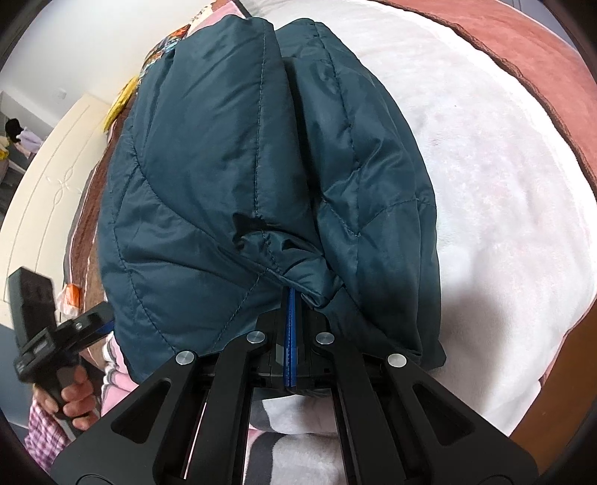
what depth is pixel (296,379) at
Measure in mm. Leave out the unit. 63
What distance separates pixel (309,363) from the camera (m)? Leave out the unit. 0.068
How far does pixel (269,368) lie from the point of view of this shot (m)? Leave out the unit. 0.065
